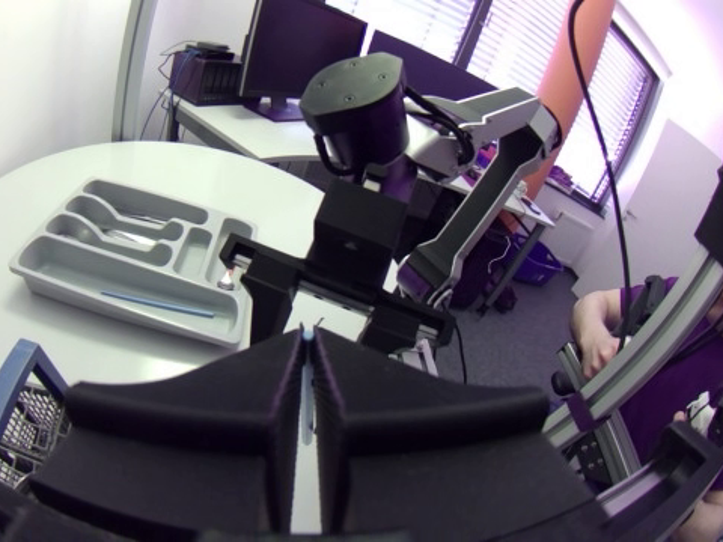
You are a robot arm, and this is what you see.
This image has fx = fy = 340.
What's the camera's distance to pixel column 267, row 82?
~111.1 centimeters.
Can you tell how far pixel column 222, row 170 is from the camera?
~79.7 centimeters.
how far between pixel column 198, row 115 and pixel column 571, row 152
~320.1 centimeters.
